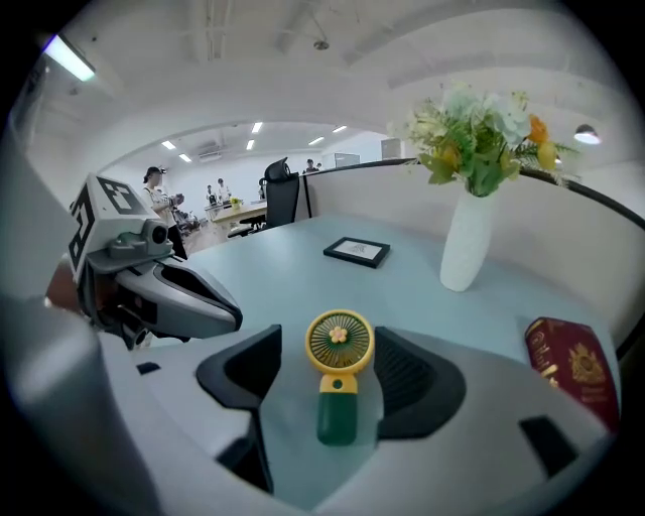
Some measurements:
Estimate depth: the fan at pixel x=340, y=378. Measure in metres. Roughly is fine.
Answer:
~0.13 m
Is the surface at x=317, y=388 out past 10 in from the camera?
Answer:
No
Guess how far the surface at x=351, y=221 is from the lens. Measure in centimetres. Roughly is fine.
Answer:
~69 cm
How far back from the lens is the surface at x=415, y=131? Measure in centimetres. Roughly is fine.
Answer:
~15 cm
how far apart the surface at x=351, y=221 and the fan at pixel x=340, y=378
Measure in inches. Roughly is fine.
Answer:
~25 in
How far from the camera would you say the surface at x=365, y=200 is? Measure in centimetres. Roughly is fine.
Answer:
~70 cm
